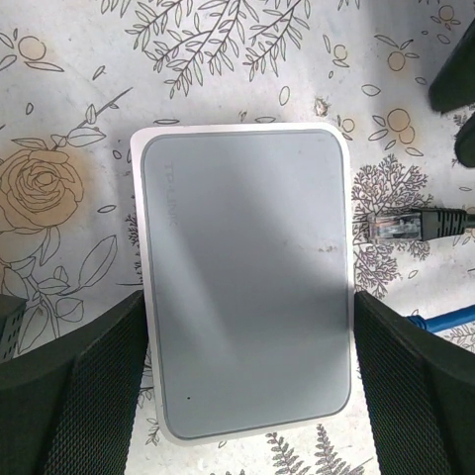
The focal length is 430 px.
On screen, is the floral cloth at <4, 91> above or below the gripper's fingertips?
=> above
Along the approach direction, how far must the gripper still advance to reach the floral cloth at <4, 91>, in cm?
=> 4.0 cm
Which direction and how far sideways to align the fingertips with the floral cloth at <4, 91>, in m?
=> 0.079 m to the left
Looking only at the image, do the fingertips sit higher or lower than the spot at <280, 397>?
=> higher
